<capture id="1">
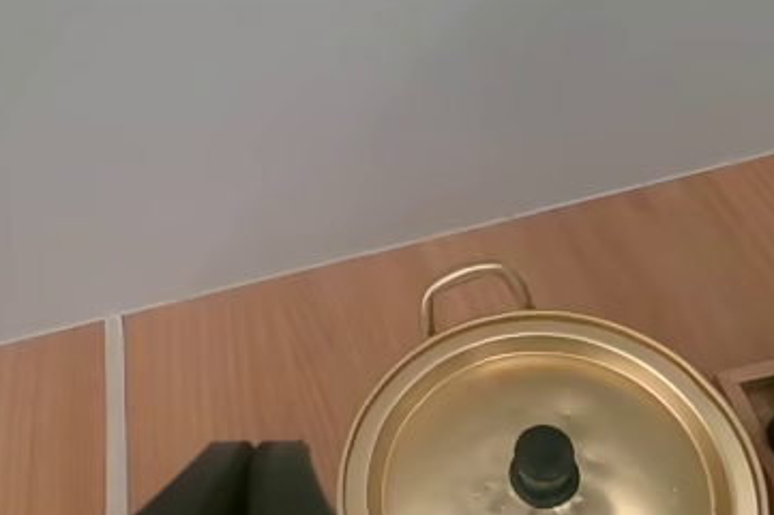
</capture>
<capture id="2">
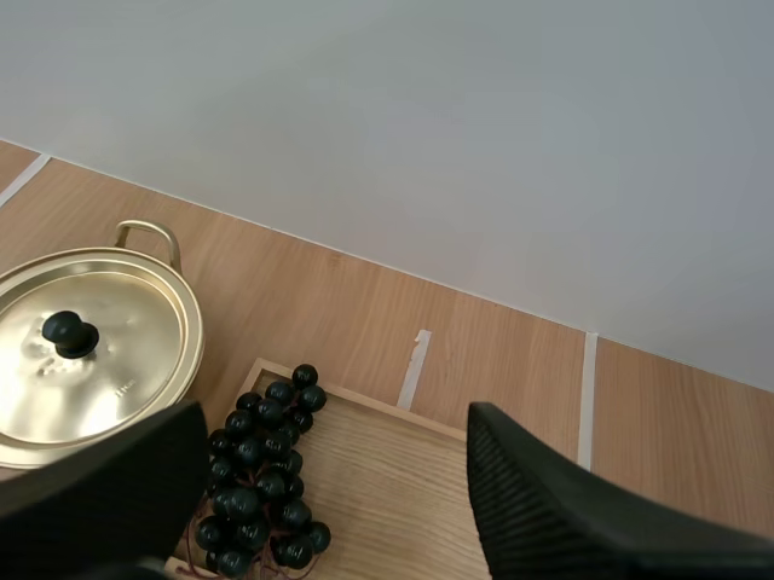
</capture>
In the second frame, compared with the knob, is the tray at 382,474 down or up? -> down
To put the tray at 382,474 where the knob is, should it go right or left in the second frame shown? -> left
